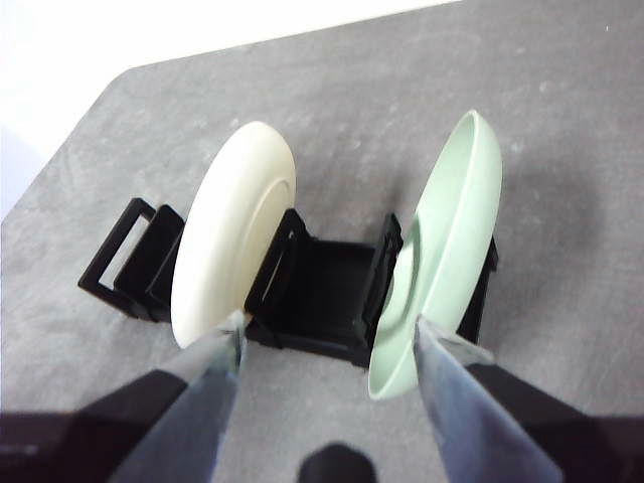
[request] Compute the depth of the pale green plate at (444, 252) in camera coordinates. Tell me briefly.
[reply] It's roughly 215 millimetres from the lens.
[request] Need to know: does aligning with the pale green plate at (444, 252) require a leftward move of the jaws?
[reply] nope
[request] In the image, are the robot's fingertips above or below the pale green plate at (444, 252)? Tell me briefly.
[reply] In the image, the robot's fingertips are below the pale green plate at (444, 252).
